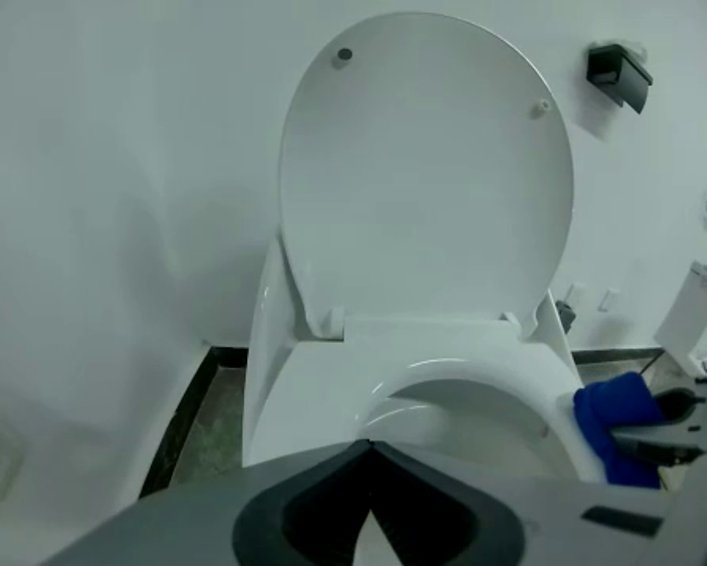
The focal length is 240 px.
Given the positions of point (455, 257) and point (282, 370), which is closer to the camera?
point (282, 370)

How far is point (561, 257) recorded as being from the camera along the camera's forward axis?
26.6 cm

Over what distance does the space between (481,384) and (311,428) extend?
191 mm

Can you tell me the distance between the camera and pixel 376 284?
280 mm

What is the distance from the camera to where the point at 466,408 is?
0.900 feet

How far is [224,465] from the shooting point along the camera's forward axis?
451 mm

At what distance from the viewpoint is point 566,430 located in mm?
167

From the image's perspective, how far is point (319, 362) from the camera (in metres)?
0.23

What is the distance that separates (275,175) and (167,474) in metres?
0.74

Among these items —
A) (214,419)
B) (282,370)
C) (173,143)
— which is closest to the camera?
(282,370)

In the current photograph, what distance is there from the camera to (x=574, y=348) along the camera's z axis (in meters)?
0.79

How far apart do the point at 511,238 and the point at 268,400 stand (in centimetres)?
32.9

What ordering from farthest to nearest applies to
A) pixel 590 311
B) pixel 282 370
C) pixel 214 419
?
pixel 590 311 > pixel 214 419 > pixel 282 370

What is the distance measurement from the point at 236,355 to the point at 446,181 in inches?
29.87

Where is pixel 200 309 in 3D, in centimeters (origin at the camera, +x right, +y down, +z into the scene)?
(-46.4, 6.9, 66.1)

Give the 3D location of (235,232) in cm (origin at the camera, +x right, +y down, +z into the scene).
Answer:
(-28.9, -13.1, 56.8)

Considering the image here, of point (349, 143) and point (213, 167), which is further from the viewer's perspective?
point (213, 167)

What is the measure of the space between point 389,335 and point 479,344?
11.3 centimetres

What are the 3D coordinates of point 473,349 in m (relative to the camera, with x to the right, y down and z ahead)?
(0.141, 0.076, 0.254)

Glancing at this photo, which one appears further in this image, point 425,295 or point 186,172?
point 186,172

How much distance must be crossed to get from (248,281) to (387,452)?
2.052 ft

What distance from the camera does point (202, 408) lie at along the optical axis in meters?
0.59

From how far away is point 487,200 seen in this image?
26.3 centimetres
